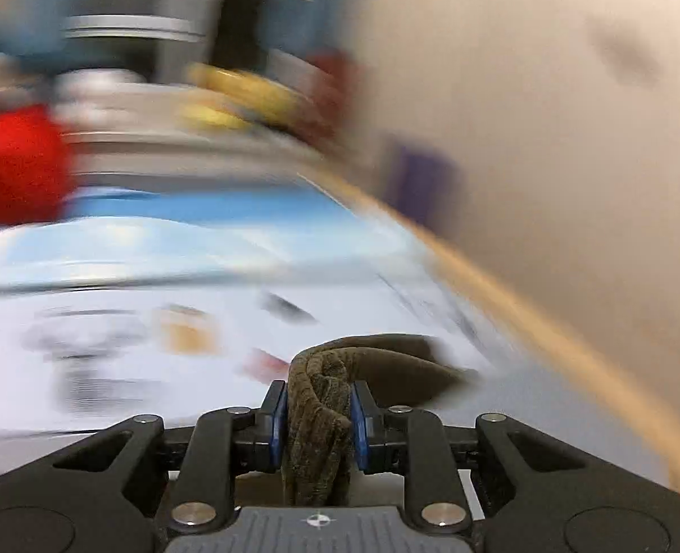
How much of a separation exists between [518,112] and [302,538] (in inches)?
53.08

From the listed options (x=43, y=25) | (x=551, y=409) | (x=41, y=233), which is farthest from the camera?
(x=43, y=25)

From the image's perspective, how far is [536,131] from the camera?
43.90 inches

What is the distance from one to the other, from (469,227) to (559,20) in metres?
0.755

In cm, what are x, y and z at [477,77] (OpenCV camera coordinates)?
(46.2, -66.0, 124.8)

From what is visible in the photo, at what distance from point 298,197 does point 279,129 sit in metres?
0.430

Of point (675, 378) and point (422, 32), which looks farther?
point (422, 32)

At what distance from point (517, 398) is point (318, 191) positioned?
1.041 m

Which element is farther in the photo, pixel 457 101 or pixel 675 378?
pixel 457 101

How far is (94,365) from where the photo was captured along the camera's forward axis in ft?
1.550

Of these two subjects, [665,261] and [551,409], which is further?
[665,261]

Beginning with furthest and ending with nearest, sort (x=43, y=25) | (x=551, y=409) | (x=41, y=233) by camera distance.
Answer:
1. (x=43, y=25)
2. (x=41, y=233)
3. (x=551, y=409)

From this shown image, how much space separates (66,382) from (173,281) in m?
0.307

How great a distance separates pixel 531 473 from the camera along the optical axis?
0.064 m

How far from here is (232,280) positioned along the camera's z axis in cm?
75.5

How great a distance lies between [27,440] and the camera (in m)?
0.335

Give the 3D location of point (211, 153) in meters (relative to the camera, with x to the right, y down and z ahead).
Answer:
(-0.450, -0.435, 1.406)

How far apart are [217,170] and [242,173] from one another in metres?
0.092

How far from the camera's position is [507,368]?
0.641m

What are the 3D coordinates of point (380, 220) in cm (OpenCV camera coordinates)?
(10.6, -14.5, 109.9)

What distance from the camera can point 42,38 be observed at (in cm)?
132.0

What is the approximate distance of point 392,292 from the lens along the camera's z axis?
824 millimetres

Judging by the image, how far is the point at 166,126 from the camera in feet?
4.483
